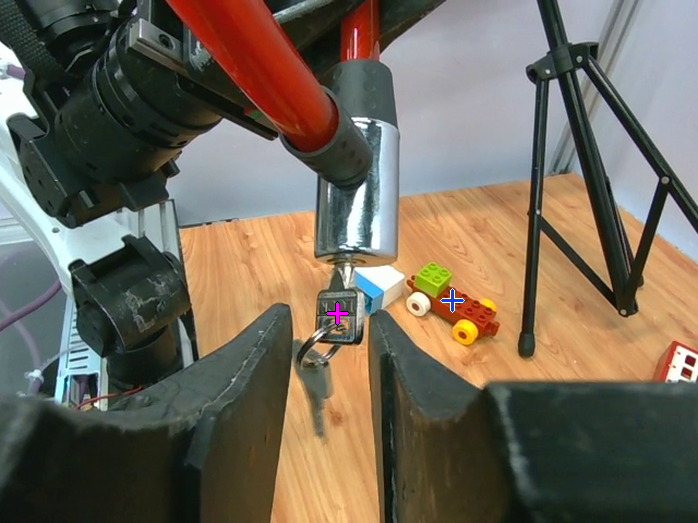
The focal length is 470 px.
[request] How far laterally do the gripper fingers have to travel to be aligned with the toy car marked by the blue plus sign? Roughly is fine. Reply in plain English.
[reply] 13 centimeters to the right, roughly.
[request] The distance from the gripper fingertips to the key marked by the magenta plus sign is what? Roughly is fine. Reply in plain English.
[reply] I'd put it at 2 centimeters.
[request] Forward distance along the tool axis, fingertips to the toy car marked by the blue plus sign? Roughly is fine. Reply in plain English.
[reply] Something like 23 centimeters.
